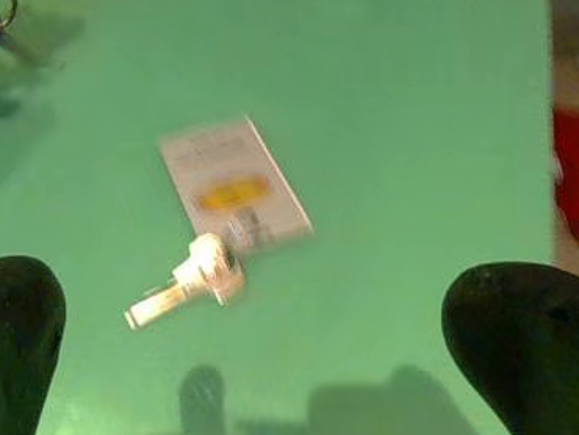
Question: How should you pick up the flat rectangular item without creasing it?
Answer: Grip it gently by its edges

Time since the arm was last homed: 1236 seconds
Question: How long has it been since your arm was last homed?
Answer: 1236 seconds

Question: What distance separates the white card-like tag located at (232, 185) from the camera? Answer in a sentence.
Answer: Its depth is about 28.2 cm.

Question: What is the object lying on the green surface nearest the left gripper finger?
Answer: A white, key-like object

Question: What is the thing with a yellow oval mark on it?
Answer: A pale card or packet

